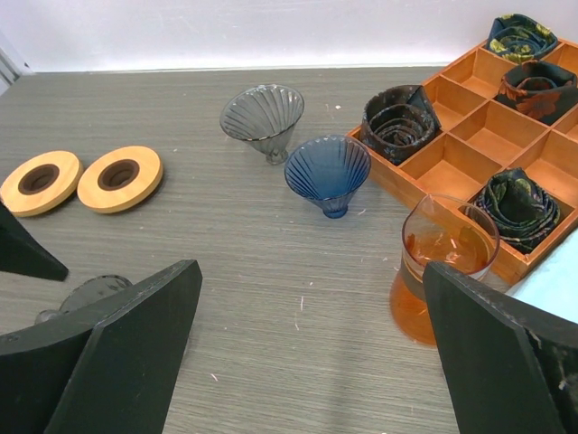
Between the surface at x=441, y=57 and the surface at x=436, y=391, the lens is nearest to the surface at x=436, y=391.
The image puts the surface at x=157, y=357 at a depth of 11.3 cm.
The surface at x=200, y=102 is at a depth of 68.4 cm.
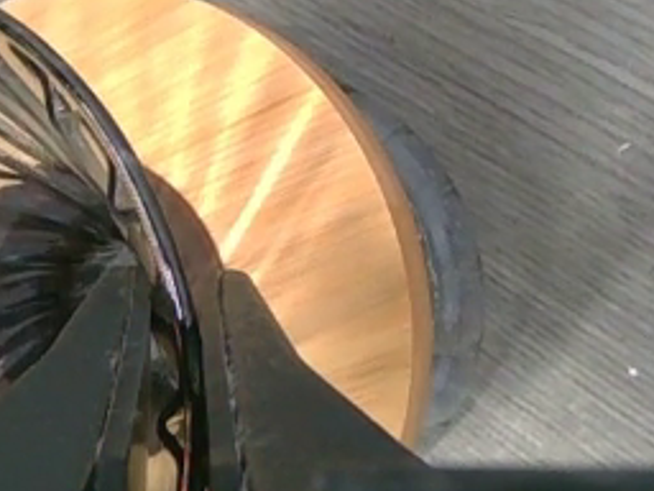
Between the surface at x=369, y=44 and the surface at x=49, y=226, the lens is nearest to the surface at x=49, y=226.
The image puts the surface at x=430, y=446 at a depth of 28.4 cm.
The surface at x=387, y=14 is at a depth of 27.9 cm.
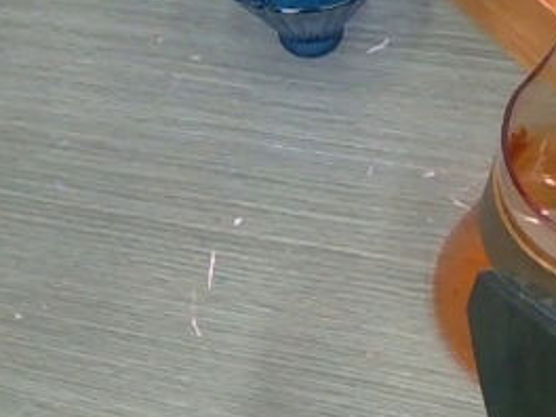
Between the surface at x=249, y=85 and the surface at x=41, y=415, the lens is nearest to the surface at x=41, y=415.
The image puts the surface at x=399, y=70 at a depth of 43.2 cm.
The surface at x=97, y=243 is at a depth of 40.2 cm.
